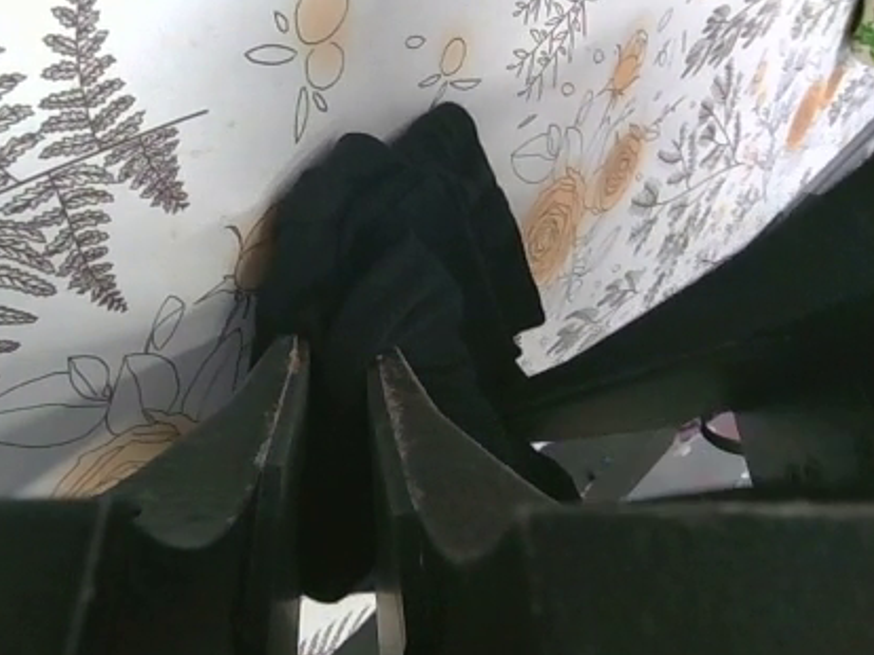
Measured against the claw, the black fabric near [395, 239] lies right.
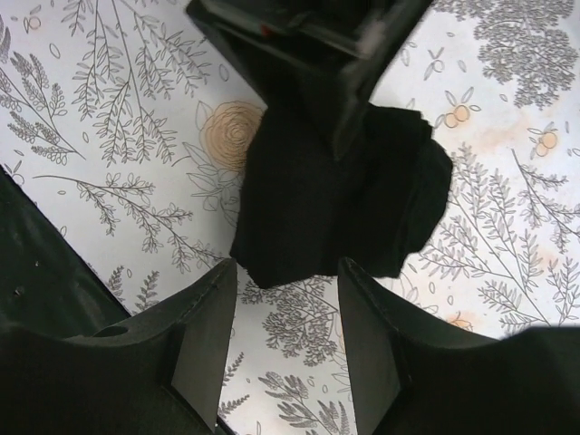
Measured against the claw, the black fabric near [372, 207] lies right.
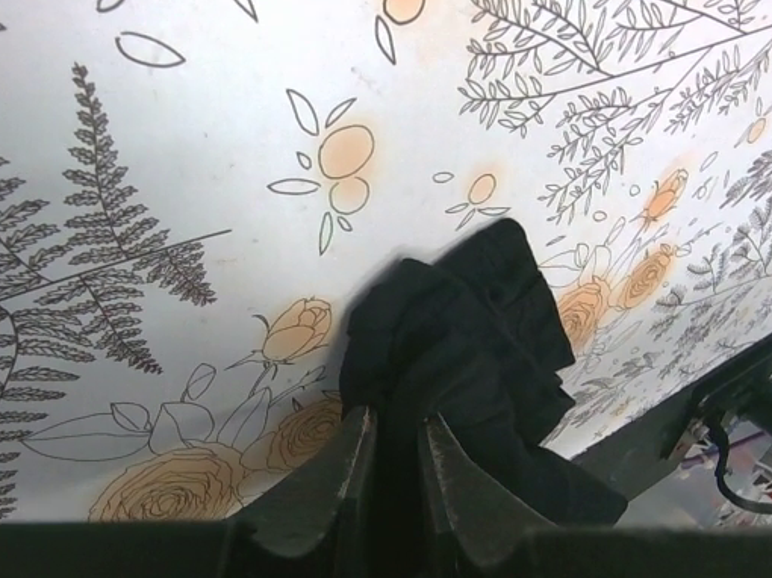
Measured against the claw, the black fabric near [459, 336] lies right.
